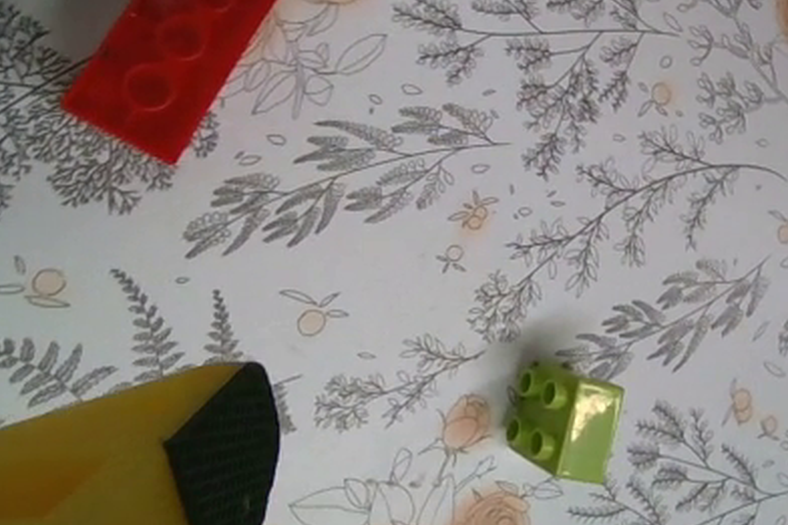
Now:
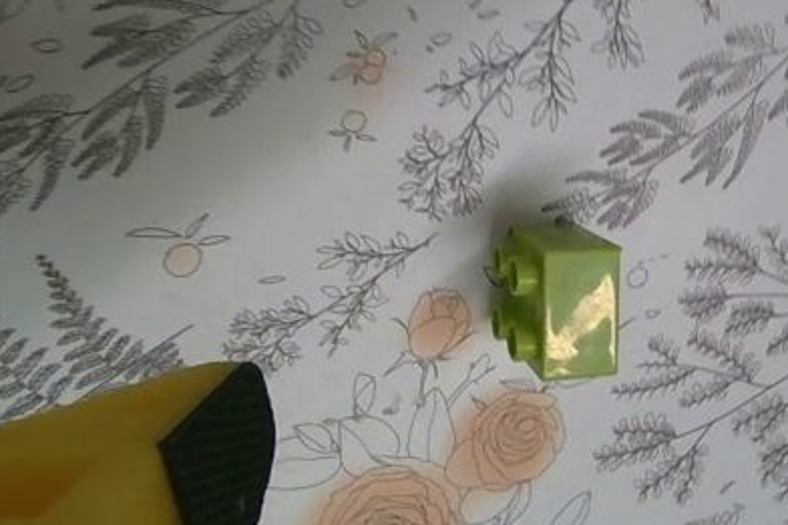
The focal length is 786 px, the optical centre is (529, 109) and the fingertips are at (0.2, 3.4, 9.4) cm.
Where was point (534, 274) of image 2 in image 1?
[565, 394]
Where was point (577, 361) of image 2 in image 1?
[578, 467]
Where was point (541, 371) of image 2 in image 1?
[554, 469]
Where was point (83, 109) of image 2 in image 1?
[284, 191]
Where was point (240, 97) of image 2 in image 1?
[387, 214]
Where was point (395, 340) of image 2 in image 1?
[434, 428]
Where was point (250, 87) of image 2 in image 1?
[396, 208]
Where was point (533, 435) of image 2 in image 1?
out of view
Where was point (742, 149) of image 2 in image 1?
[690, 346]
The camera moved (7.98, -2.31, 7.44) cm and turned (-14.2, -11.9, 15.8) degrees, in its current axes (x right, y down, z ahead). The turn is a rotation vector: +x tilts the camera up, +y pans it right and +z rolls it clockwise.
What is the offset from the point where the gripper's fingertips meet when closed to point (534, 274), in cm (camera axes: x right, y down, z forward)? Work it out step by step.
In image 1: (565, 394)
Lens distortion: small
With the camera's turn undone = (565, 394) rotated by (14.2, 11.9, -15.8) degrees = (775, 154)
Shift in x = 775 − 534 = 241 px
Pixels from centre = 775 − 529 = 246 px
Depth = (focal length × move right − pixels from centre × move ahead) ÷ shift = (786 × 7.98 − 246 × 7.44) ÷ 241 = (6272.28 − 1830.24) ÷ 241 = 4442.04 ÷ 241 = 18.4 cm
Right of the camera = (x − centre x) × depth ÷ focal length = (534 − 529) × 18.4 ÷ 786 = 0.1 cm
Down from the camera = (y − centre y) × depth ÷ focal length = (274 − 109) × 18.4 ÷ 786 = 3.9 cm
From the fingertips = (right, down, depth) − fingertips = (0.1, 3.9, 18.4) − (0.2, 3.4, 9.4) = (-0.1, 0.5, 9.0) cm
Between the fingers? no
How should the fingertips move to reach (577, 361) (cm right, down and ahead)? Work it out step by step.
In image 1: (578, 467)
Lens distortion: small
With the camera's turn undone = (578, 467) rotated by (14.2, 11.9, -15.8) degrees = (804, 216)
Shift in x = 804 − 577 = 227 px
Pixels from centre = 804 − 529 = 275 px
Depth = (focal length × move right − pixels from centre × move ahead) ÷ shift = (786 × 7.98 − 275 × 7.44) ÷ 227 = (6272.28 − 2046) ÷ 227 = 4226.28 ÷ 227 = 18.6 cm
Right of the camera = (x − centre x) × depth ÷ focal length = (577 − 529) × 18.6 ÷ 786 = 1.1 cm
Down from the camera = (y − centre y) × depth ÷ focal length = (361 − 109) × 18.6 ÷ 786 = 6.0 cm
From the fingertips = (right, down, depth) − fingertips = (1.1, 6.0, 18.6) − (0.2, 3.4, 9.4) = (0.9, 2.6, 9.2) cm
Between the fingers? no
